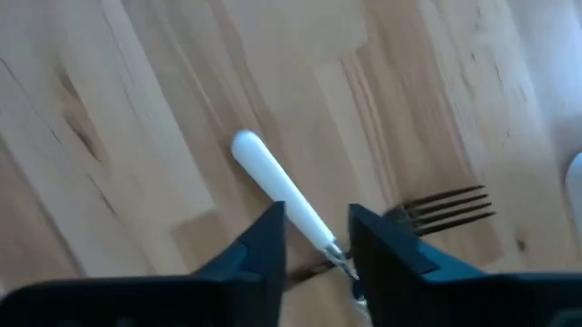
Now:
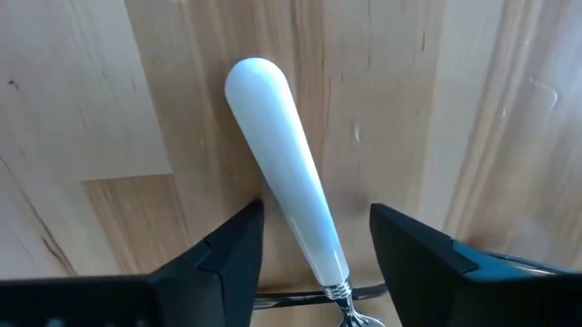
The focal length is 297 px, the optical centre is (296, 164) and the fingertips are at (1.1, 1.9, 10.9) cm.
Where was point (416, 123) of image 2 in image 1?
[333, 138]
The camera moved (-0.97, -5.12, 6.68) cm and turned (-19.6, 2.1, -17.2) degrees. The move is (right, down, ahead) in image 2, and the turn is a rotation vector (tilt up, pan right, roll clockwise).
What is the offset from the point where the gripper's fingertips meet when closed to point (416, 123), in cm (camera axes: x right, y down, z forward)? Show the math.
In image 1: (333, 138)
Lens distortion: small
Corrected for the turn = (333, 138) rotated by (19.6, -2.1, 17.2) degrees = (347, 42)
Shift in y = 42 - 123 = -81 px
Pixels from centre = 42 - 164 = -122 px
Depth = (focal length · move down - pixels from centre · move ahead) / shift = (297 · (-5.12) - (-122) · 6.68) / (-81) = (-1520.64 - (-814.96)) / (-81) = -705.68 / (-81) = 8.7 cm
Right of the camera = (x - centre x) · depth / focal length = (416 - 296) · 8.7 / 297 = 3.5 cm
Down from the camera = (y - centre y) · depth / focal length = (123 - 164) · 8.7 / 297 = -1.2 cm
Offset = (right, down, depth) - fingertips = (3.5, -1.2, 8.7) - (1.1, 1.9, 10.9) = (2.4, -3.1, -2.2) cm
Would the fingertips close on that exact spot? no
